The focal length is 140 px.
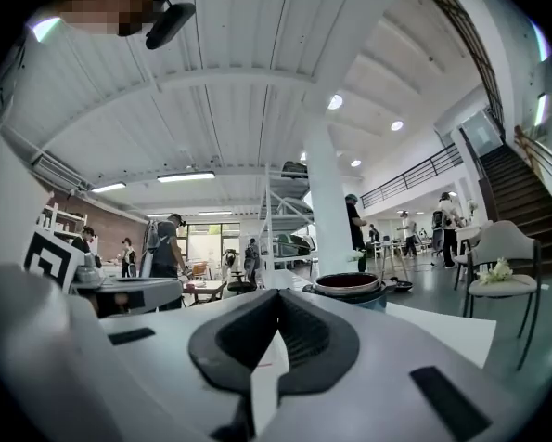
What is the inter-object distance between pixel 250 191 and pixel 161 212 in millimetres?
3525

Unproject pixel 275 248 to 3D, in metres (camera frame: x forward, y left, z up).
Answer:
(1.476, 0.011, -0.291)

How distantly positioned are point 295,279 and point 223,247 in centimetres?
401.4

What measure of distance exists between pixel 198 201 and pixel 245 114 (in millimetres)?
3607

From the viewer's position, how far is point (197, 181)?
3.26 metres

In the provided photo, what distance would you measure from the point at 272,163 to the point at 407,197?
6.09 meters

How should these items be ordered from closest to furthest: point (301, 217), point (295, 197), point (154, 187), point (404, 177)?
point (301, 217) → point (295, 197) → point (154, 187) → point (404, 177)

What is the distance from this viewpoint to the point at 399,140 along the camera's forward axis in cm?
457.0

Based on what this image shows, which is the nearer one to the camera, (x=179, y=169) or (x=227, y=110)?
(x=227, y=110)

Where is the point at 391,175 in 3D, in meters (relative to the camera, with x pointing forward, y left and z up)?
(5.378, -5.474, 2.162)

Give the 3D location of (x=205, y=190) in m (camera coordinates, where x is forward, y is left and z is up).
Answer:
(3.816, 2.054, 0.877)

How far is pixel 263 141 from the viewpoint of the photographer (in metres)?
2.22

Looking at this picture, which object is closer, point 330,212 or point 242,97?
point 330,212

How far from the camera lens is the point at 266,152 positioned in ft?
8.26

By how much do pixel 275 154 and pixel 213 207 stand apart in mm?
2986

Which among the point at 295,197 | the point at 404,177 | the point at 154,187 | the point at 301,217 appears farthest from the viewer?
the point at 404,177

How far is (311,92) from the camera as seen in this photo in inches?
49.56

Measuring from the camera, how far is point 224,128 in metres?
1.85

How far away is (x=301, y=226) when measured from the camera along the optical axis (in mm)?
2016

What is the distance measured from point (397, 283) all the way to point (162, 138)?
4383mm

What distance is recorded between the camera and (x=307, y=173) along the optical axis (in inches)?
59.38

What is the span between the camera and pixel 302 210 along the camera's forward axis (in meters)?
1.57

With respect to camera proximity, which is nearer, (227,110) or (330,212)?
(330,212)
